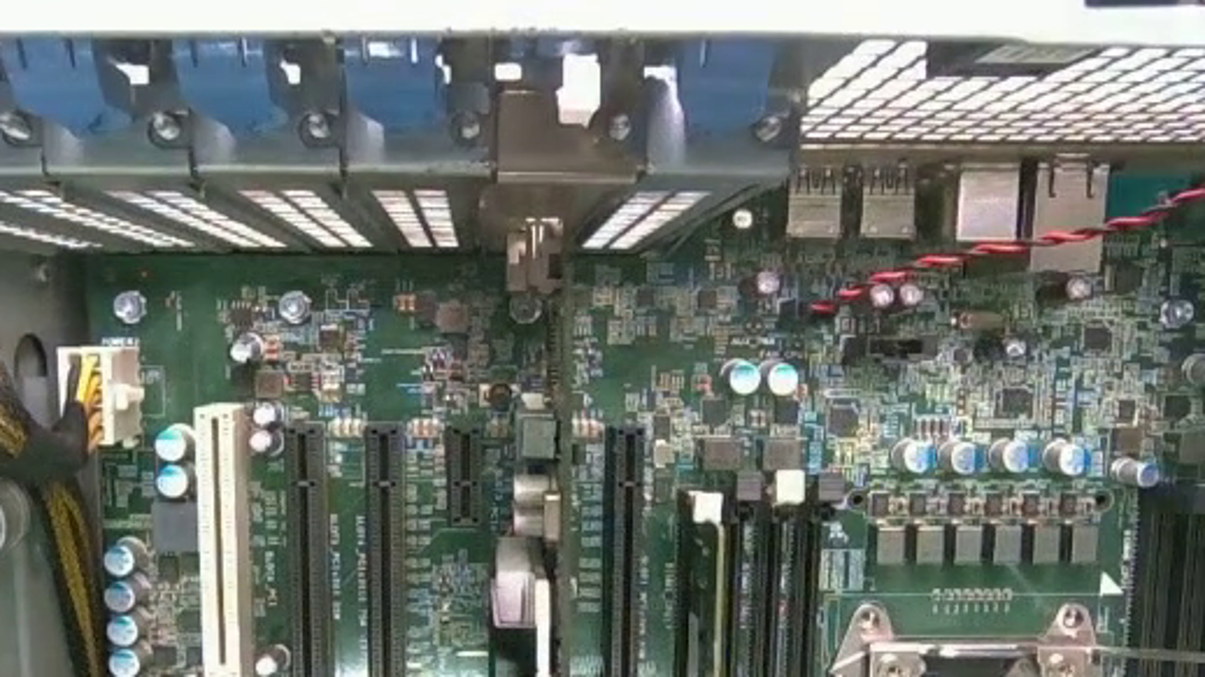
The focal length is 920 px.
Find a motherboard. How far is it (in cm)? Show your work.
Pixel: (824, 538)
Edge pixels: (100, 501), (1136, 554)
Span in pixels = √((1136 − 100)² + (554 − 501)²) = 1037 px
True span ≈ 27.5 cm
Distance = focal length × true span ÷ span in pixels = 920 × 27.5 ÷ 1037 = 24.4 cm
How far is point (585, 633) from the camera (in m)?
0.241
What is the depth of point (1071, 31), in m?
0.085
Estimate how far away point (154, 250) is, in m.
0.227
